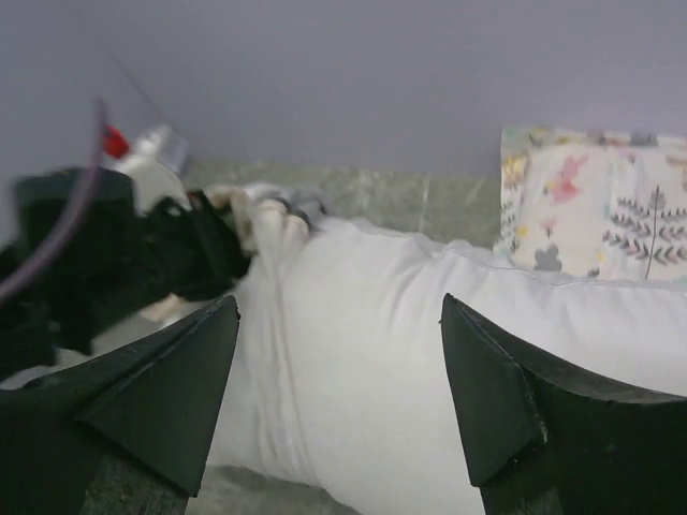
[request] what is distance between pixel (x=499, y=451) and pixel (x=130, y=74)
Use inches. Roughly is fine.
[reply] approx. 36 inches
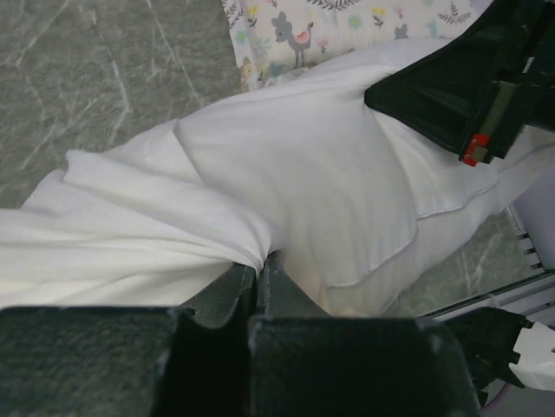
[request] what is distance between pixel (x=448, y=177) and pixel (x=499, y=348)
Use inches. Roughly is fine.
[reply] approx. 11 inches
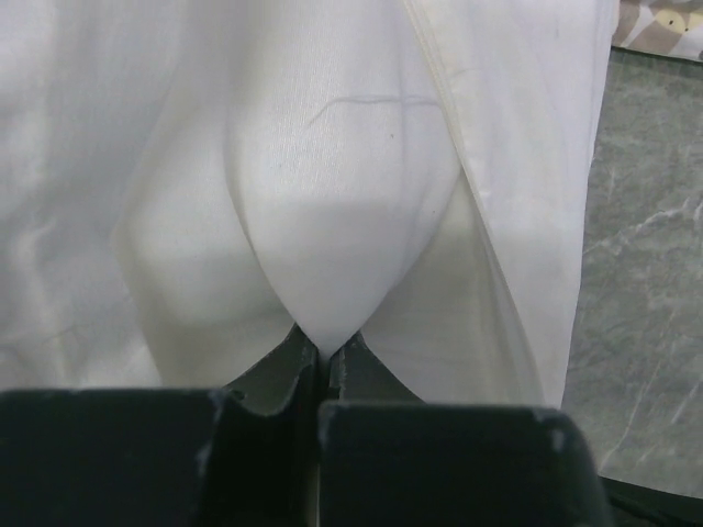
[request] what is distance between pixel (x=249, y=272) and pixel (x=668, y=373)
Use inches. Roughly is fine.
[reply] approx. 15 inches
